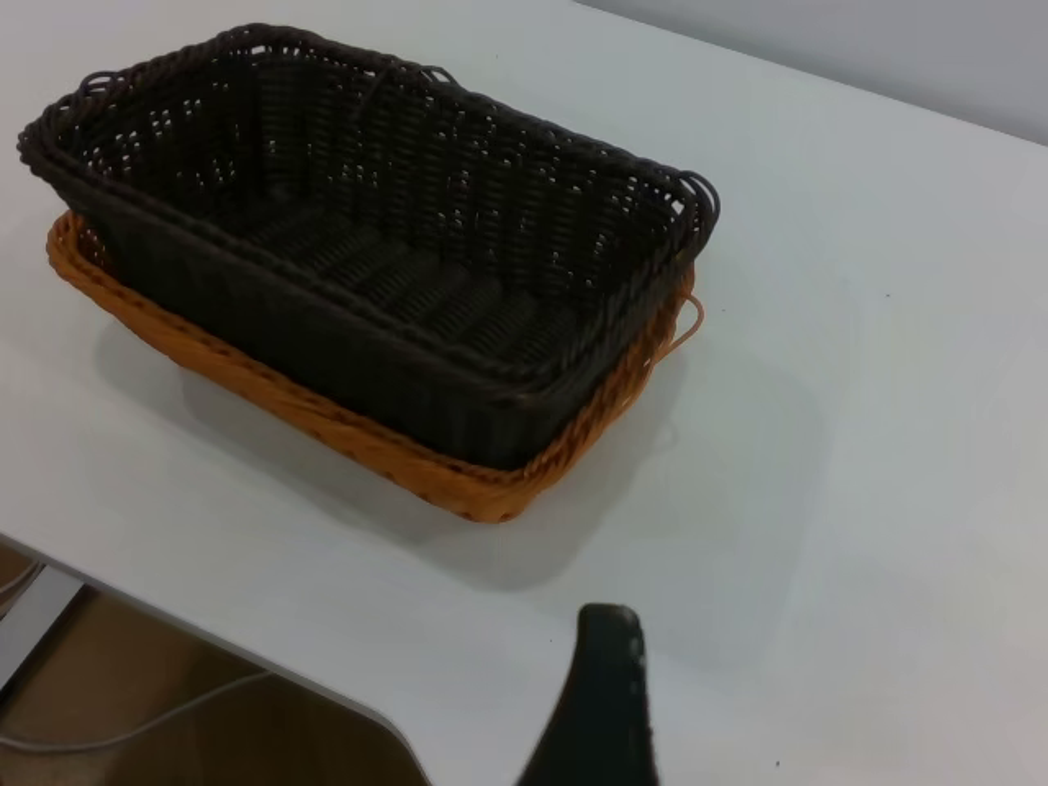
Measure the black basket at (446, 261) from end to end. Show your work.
Real size: about 30.9 cm
Edges: (56, 103), (631, 339)
Apparent size = sqrt((631 - 56)^2 + (339 - 103)^2) = 622 px
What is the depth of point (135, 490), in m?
0.520
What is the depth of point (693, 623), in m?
0.487
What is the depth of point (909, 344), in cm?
58.5
